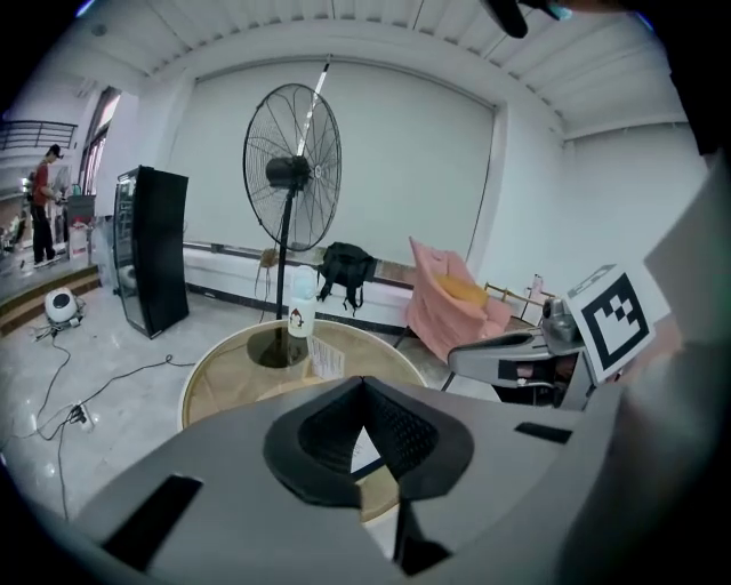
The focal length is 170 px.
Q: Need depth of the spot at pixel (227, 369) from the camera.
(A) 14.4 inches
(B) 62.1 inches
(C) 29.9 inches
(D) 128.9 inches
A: A
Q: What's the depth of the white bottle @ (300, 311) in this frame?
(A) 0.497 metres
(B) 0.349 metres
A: A
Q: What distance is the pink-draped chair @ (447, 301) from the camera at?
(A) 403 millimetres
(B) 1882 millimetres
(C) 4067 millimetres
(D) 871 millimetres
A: D
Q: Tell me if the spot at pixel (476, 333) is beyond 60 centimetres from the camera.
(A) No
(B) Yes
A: B
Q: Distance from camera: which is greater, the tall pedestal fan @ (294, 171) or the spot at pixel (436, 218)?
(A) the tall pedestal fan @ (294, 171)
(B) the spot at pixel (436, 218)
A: B
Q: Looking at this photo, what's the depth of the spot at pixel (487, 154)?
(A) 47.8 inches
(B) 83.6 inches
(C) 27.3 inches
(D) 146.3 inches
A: A
